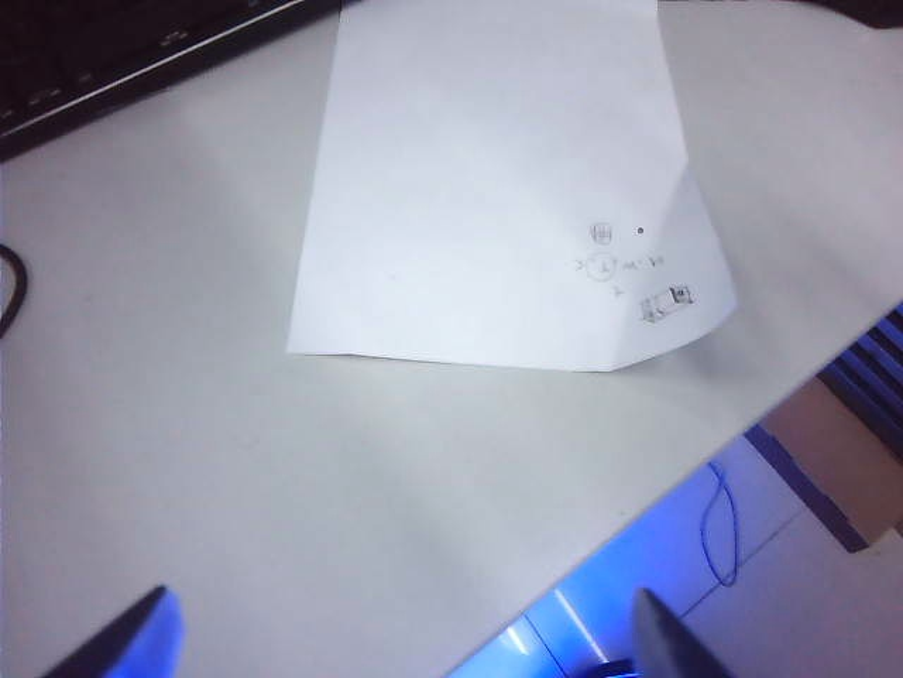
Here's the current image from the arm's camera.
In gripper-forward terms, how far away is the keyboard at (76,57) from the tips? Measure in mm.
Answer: roughly 267 mm
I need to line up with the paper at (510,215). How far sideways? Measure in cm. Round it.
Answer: 3 cm right
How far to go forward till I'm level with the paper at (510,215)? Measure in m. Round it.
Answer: roughly 0.26 m
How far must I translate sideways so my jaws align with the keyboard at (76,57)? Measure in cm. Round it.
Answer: 18 cm left
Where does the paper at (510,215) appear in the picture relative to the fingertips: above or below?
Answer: above
